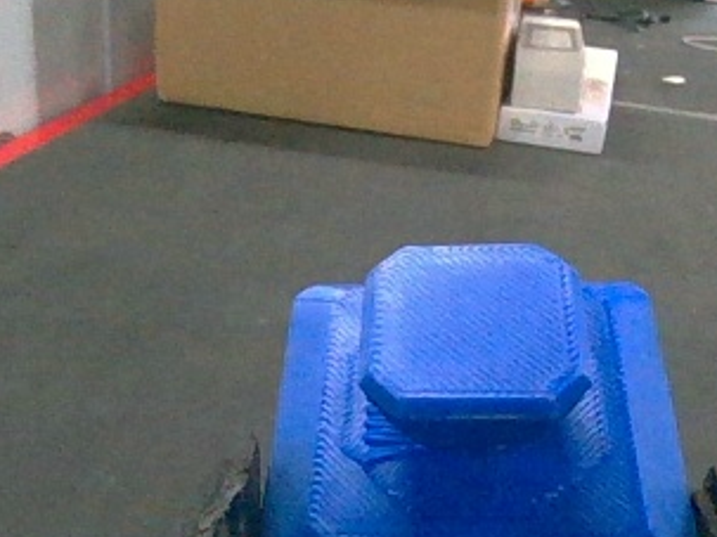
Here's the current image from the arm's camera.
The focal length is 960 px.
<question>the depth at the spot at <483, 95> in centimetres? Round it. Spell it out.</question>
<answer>One hundred twenty-one centimetres.</answer>
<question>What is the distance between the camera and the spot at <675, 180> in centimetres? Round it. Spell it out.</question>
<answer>One hundred eighteen centimetres.</answer>
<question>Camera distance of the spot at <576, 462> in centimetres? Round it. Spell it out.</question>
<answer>Nine centimetres.</answer>
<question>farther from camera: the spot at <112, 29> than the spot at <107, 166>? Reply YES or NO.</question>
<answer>YES.</answer>
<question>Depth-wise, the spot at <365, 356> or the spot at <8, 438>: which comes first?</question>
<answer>The spot at <365, 356>.</answer>
